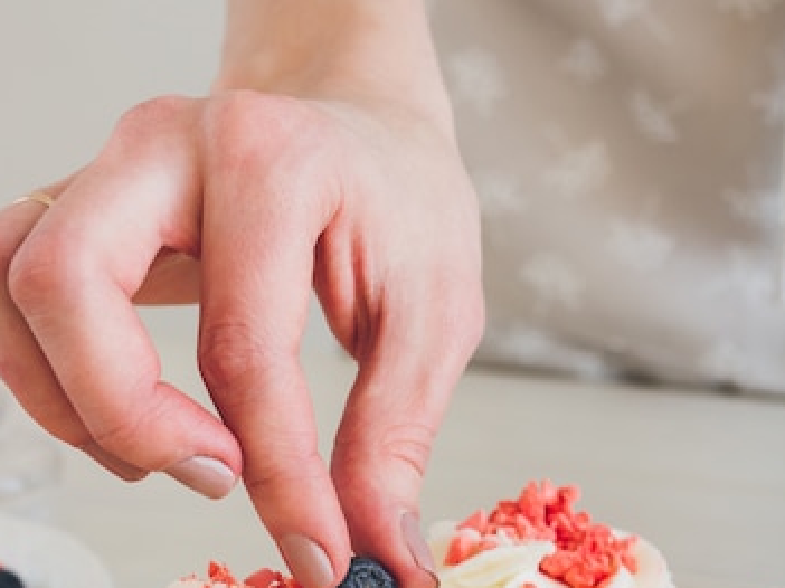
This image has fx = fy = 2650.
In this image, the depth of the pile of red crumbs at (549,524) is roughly sixty-one centimetres.
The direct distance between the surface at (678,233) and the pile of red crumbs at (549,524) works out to thirty centimetres.
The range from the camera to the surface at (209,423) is fifty-two centimetres.
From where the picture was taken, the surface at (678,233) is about eighty-eight centimetres away.
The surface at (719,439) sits eighty-seven centimetres from the camera.
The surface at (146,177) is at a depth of fifty-three centimetres.
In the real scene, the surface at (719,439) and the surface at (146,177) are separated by thirty-eight centimetres, point to point.
